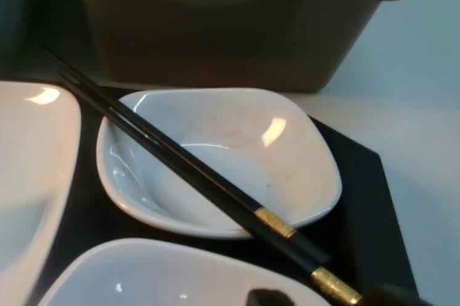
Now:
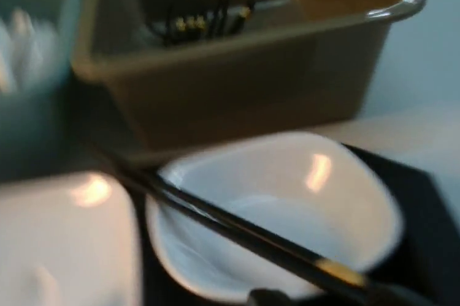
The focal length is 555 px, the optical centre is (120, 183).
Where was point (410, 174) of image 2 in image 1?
[361, 151]
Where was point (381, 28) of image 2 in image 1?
[370, 4]
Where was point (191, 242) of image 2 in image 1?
[132, 167]
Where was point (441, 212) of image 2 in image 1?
[380, 191]
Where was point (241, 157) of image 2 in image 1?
[201, 98]
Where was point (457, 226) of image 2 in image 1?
[391, 207]
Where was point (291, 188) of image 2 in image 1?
[241, 141]
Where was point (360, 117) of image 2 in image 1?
[322, 93]
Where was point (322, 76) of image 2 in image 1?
[298, 41]
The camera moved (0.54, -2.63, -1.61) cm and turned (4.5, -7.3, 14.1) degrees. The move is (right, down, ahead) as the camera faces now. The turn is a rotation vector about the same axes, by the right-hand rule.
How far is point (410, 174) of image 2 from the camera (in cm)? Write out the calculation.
In image 1: (361, 151)
Lens distortion: small
Corrected for the turn = (361, 151) rotated by (-4.5, 7.3, -14.1) degrees = (437, 123)
Disparity in y = 123 − 174 = -51 px
Pixels from centre = 123 − 183 = -60 px
Depth = (focal length × move down − pixels from centre × move ahead) ÷ disparity = (555 × (-2.63) − (-60) × (-1.61)) ÷ (-51) = (-1459.65 − 96.6) ÷ (-51) = -1556.25 ÷ (-51) = 30.5 cm
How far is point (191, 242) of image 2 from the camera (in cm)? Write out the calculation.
In image 1: (132, 167)
Lens distortion: small
Corrected for the turn = (132, 167) rotated by (-4.5, 7.3, -14.1) degrees = (204, 199)
Disparity in y = 199 − 242 = -43 px
Pixels from centre = 199 − 183 = 16 px
Depth = (focal length × move down − pixels from centre × move ahead) ÷ disparity = (555 × (-2.63) − 16 × (-1.61)) ÷ (-43) = (-1459.65 − (-25.76)) ÷ (-43) = -1433.89 ÷ (-43) = 33.3 cm
